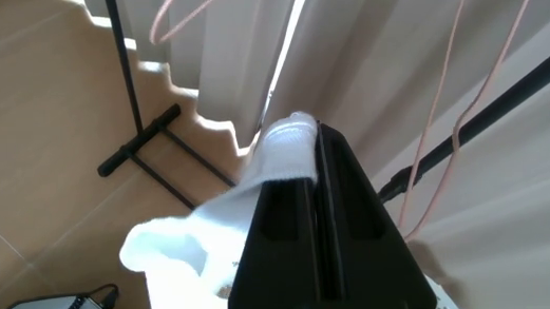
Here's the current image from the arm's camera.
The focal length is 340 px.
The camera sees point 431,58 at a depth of 0.69 m.
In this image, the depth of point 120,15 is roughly 1.40 m.
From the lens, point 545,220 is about 0.75 m away.
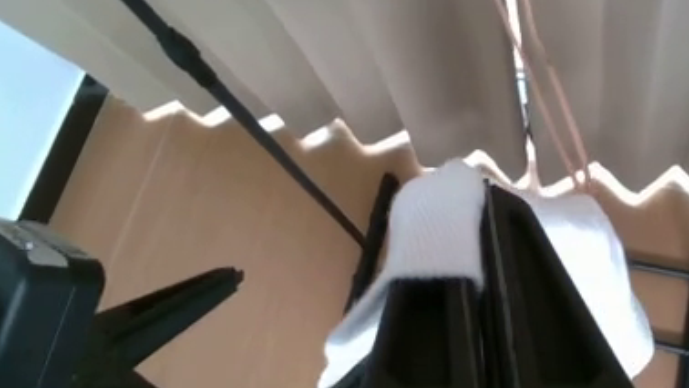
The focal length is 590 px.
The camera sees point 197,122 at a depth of 1.86 m.
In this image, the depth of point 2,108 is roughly 1.73 m.
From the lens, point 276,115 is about 1.59 m away.
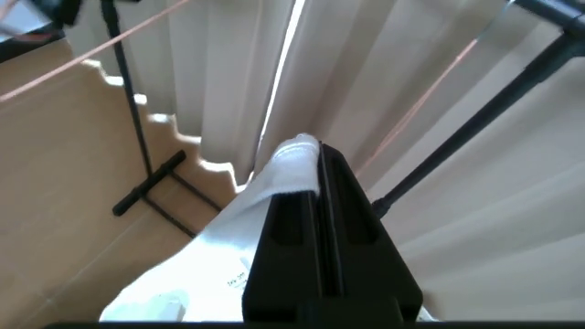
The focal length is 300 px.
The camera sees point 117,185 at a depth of 1.31 m.
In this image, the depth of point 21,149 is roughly 1.28 m.
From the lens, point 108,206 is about 1.25 m away.
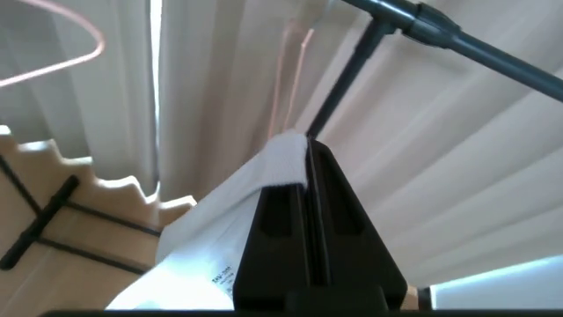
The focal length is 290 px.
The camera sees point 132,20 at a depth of 0.67 m.
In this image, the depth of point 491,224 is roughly 0.93 m.
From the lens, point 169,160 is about 1.07 m away.
